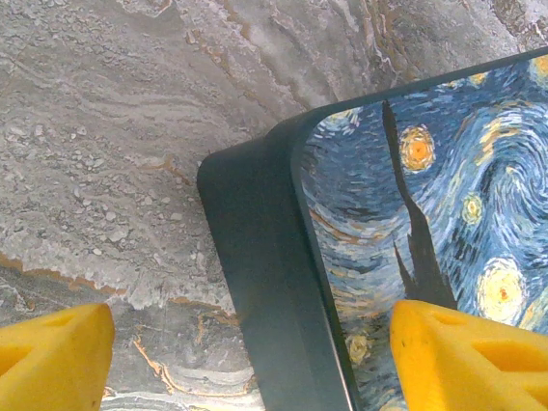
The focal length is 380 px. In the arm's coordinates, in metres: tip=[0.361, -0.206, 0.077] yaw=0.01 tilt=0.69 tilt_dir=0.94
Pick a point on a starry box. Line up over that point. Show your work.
Starry box: pixel (379, 200)
Where the gripper would land: (181, 284)
Offset right in the picture: about 0.031 m
Offset up in the picture: about 0.031 m
Picture right, in the arm's axes = (cos(yaw), sin(yaw)) = (cos(0.01), sin(0.01)) = (1.000, 0.010)
Picture up, in the arm's axes = (-sin(yaw), cos(yaw)) = (-0.010, 1.000)
Move = offset right * picture right + offset up * picture up = 0.031 * (1.000, 0.010) + 0.031 * (-0.010, 1.000) = (0.031, 0.031) m
New position = tip + move = (0.361, -0.206) + (0.031, 0.031) = (0.392, -0.175) m
Distance to move = sqrt(0.031^2 + 0.031^2) = 0.044 m
Lined up before the move (within 0.02 m)? 0.044 >= 0.02, so no
